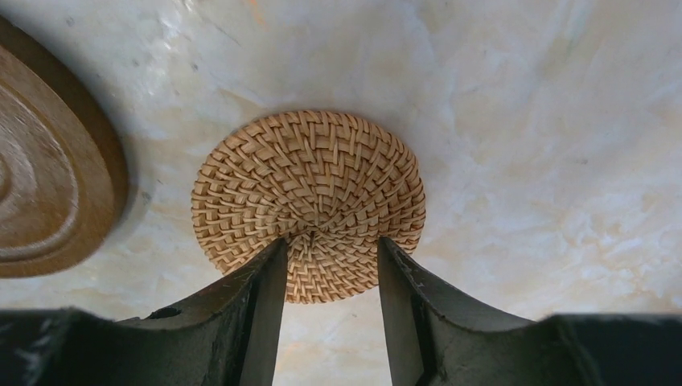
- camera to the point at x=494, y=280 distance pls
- approximately 0.186 meters
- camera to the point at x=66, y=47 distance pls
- approximately 0.106 meters
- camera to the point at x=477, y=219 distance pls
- approximately 0.160 meters
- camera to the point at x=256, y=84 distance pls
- approximately 0.117 meters
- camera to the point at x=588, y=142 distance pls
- approximately 0.141 meters
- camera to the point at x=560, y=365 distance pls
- approximately 0.034 meters
